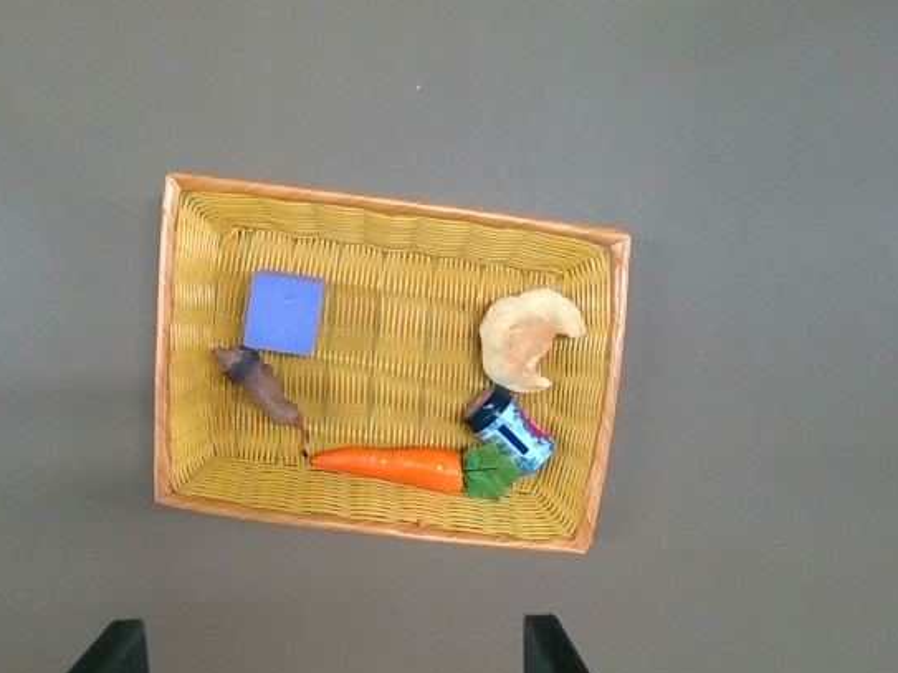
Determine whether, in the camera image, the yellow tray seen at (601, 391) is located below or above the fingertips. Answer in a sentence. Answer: The yellow tray seen at (601, 391) appears above the fingertips in the camera image.
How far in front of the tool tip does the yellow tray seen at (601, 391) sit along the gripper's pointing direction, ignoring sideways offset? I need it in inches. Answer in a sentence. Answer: The gripper's remaining advance to be level with the yellow tray seen at (601, 391) is 15.6 in.
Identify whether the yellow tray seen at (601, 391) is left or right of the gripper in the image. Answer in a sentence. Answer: To bring the tool in line with the yellow tray seen at (601, 391), nudge it right.
